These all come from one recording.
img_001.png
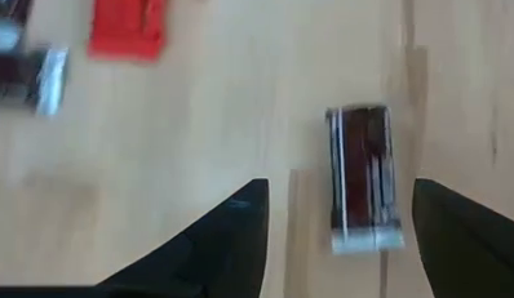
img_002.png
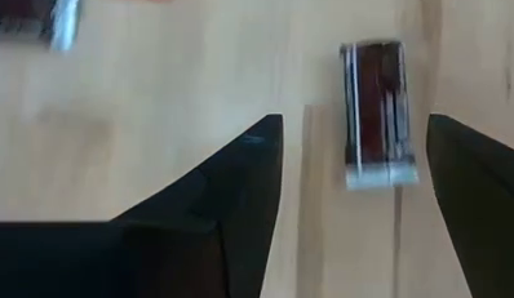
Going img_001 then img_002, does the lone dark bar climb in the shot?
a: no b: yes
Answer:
b: yes
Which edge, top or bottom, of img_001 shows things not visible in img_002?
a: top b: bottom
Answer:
a: top
